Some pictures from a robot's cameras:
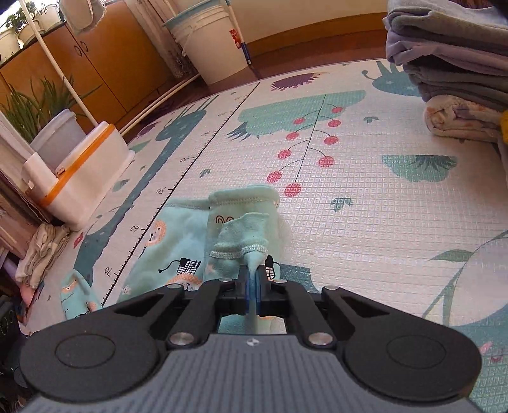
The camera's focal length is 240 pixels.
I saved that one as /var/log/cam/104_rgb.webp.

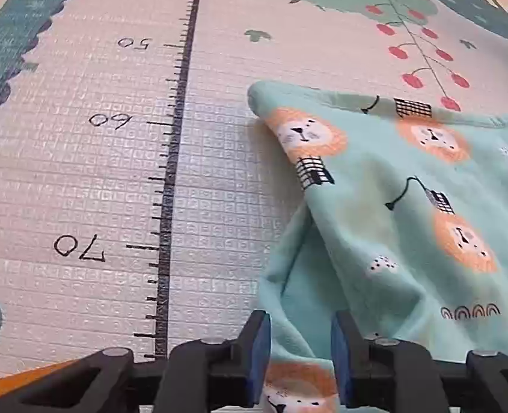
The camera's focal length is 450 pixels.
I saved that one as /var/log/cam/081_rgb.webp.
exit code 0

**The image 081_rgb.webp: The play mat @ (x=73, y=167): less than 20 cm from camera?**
no

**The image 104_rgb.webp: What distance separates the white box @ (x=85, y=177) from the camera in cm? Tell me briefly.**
62.6 cm.

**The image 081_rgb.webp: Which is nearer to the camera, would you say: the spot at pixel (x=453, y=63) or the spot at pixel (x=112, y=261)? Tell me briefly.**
The closer one is the spot at pixel (x=112, y=261).

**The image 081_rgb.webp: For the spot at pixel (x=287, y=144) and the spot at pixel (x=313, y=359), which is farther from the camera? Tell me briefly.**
The spot at pixel (x=287, y=144) is the farther one.

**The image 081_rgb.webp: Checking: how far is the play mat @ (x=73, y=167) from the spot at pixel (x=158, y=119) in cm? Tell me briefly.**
approx 7.3 cm

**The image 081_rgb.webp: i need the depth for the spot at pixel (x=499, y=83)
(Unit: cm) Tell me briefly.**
I'd estimate 48.7 cm.

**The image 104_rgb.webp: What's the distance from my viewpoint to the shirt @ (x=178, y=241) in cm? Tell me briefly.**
Roughly 33.0 cm.

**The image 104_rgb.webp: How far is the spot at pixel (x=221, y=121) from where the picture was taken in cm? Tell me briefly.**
The depth is 60.3 cm.

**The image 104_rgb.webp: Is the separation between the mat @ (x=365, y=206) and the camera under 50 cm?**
yes

